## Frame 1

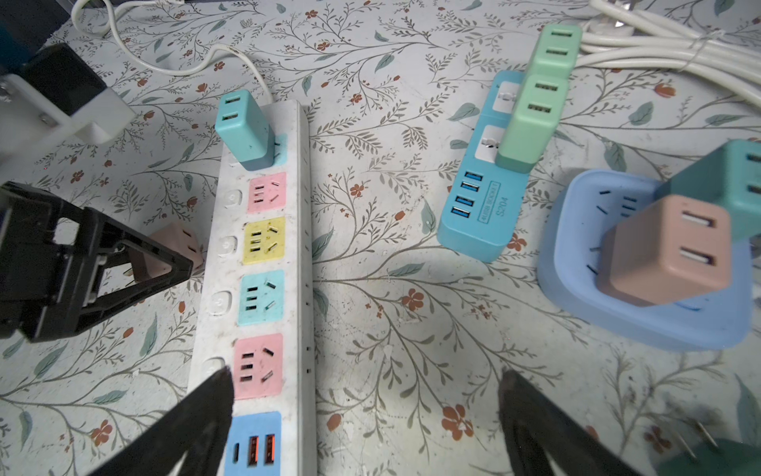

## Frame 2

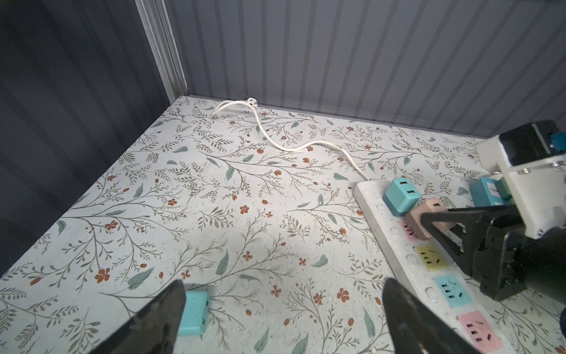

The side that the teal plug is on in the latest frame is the left.
